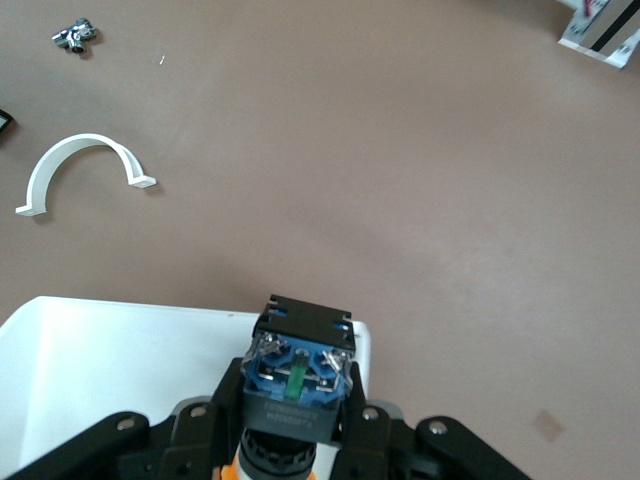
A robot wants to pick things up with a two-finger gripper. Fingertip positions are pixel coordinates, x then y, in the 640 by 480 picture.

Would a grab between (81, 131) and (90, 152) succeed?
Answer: Yes

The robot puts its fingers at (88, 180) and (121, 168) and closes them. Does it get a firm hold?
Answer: No

